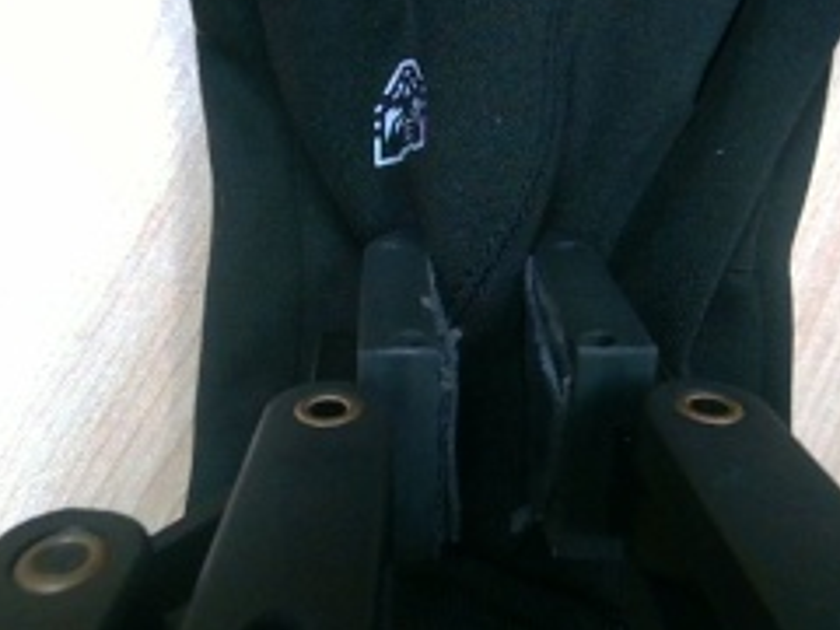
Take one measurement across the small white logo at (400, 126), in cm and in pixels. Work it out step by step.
Physical size ≈ 1.3 cm
Edge pixels: (400, 61), (400, 162)
Size in pixels = 162 - 61 = 101 px
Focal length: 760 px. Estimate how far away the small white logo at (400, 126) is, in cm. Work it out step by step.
Depth = focal length · physical size / size in pixels = 760 · 1.3 / 101 = 9.8 cm
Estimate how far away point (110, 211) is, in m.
0.117
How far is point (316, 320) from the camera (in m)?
0.099
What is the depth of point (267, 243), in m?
0.100
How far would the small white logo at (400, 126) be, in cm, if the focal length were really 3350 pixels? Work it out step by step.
Depth = focal length · physical size / size in pixels = 3350 · 1.3 / 101 = 43.1 cm
